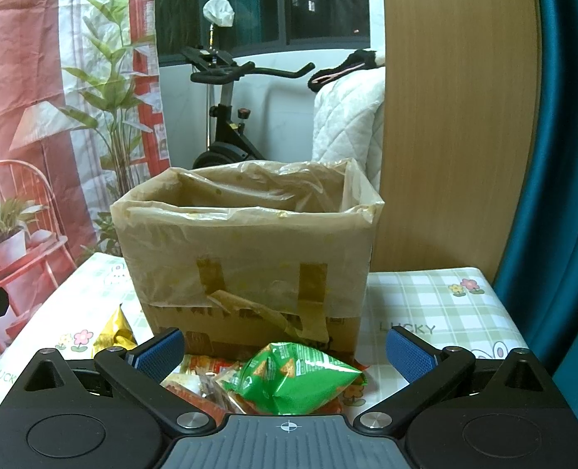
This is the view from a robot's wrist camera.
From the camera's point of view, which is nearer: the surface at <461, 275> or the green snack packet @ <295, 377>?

green snack packet @ <295, 377>

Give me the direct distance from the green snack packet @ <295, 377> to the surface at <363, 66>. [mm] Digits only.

860

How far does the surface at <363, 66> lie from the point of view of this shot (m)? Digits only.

0.809

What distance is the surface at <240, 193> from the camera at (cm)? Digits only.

49.9

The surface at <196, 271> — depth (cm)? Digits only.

33.7

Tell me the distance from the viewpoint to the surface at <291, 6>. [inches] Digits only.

49.9

